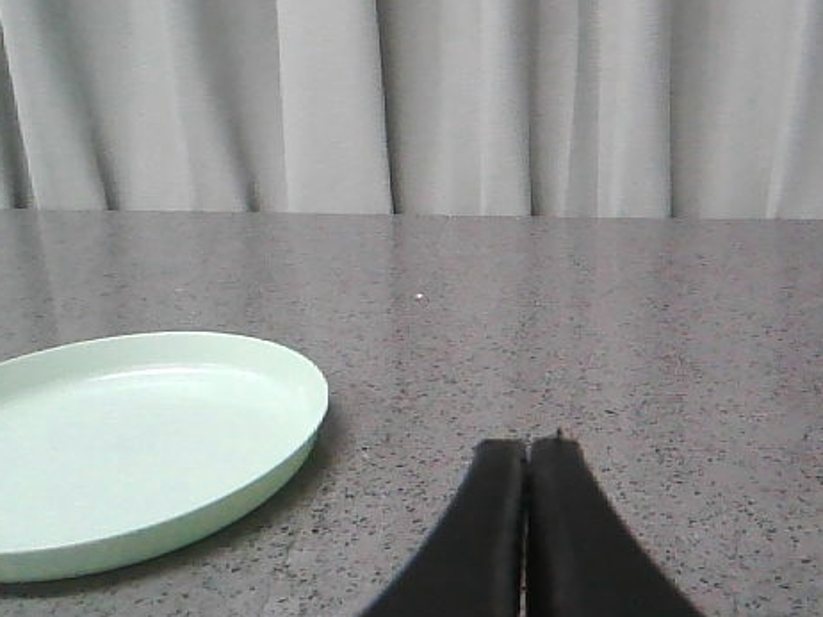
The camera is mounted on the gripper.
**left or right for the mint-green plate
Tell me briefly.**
Left, judging by the image.

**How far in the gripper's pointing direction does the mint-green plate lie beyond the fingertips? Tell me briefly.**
8.8 in along the approach axis.

